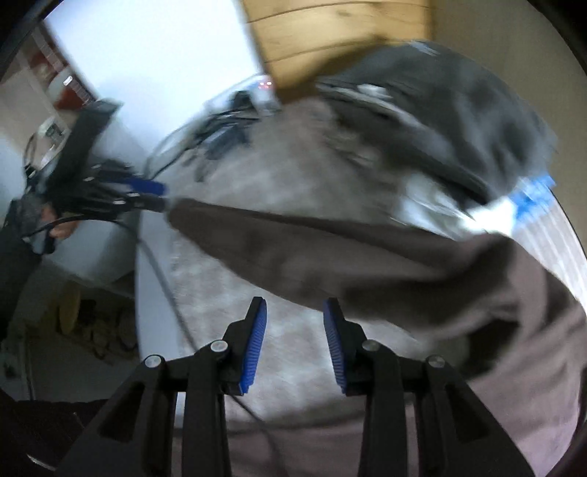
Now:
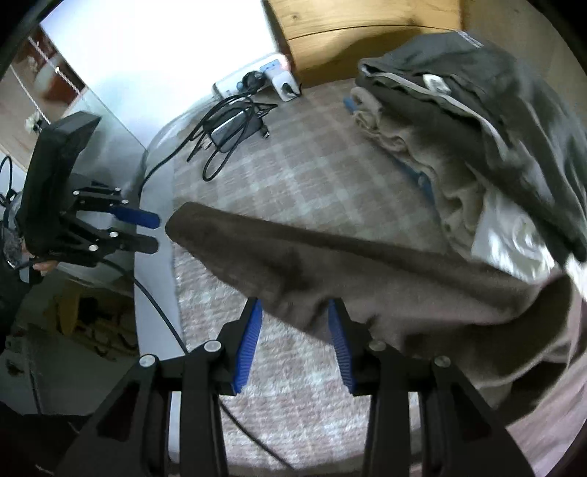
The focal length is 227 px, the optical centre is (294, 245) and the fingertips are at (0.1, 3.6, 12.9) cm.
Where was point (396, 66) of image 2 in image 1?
[348, 81]
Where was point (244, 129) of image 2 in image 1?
[232, 140]
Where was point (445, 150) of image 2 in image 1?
[380, 145]
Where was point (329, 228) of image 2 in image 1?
[291, 213]
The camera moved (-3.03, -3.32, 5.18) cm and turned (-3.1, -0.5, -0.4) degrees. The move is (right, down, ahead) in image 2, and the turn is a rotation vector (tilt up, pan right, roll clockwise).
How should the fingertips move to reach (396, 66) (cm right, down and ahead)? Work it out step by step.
Same point in image 1: (348, 81)
Lens distortion: too large to triangulate
Depth ~ 15.6 cm
Right of the camera ~ 10.3 cm
Down from the camera ~ -18.0 cm
Offset = (right, down, depth) - fingertips = (10.3, -18.0, 15.6) - (0.1, 3.6, 12.9) = (10.2, -21.6, 2.7) cm
Is that point where the fingertips would close? no
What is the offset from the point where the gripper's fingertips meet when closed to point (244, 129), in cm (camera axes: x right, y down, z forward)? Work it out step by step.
Same point in image 1: (232, 140)
Lens distortion: too large to triangulate
Depth ~ 24.6 cm
Right of the camera ~ -6.1 cm
Down from the camera ~ -14.2 cm
Offset = (right, down, depth) - fingertips = (-6.1, -14.2, 24.6) - (0.1, 3.6, 12.9) = (-6.2, -17.8, 11.7) cm
Is that point where the fingertips would close? no
